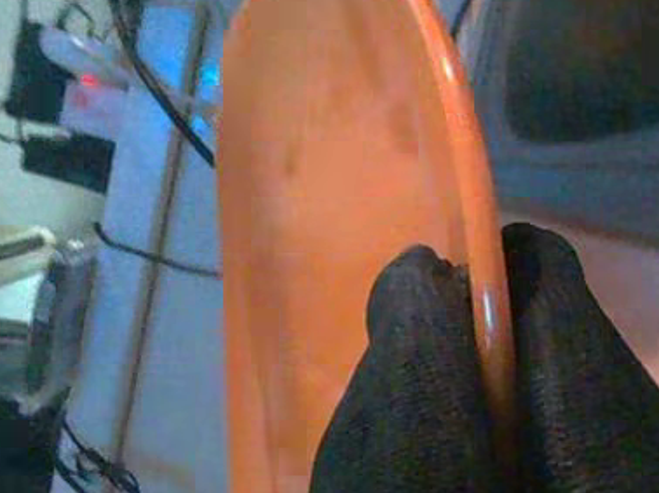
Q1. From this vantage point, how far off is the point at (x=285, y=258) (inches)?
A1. 8.7

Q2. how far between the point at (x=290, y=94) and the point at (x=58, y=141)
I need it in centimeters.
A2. 45.6

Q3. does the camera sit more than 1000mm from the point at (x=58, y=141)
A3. No

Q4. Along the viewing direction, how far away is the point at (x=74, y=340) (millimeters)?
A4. 535

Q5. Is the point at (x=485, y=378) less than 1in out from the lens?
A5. No

